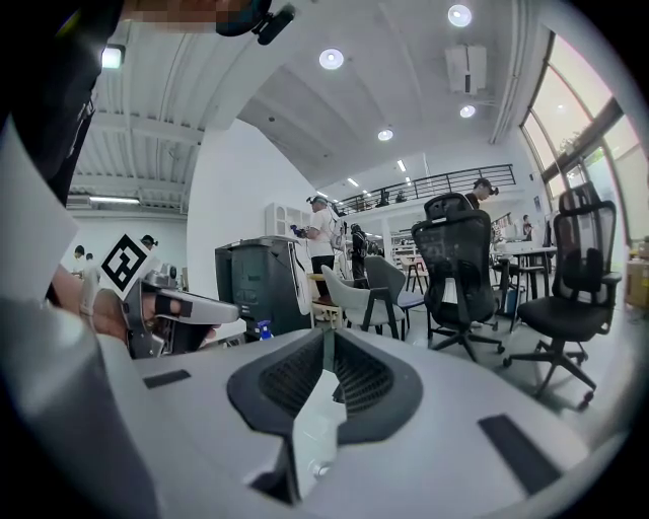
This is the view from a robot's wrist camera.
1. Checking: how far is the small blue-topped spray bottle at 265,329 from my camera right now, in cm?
41.0 centimeters.
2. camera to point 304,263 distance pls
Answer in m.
1.712 meters.
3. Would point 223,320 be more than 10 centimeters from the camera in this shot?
Yes.
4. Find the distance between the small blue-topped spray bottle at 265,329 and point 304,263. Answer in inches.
51.7 inches.
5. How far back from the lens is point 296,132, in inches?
184.4 inches.
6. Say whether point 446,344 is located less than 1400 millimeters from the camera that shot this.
Yes.
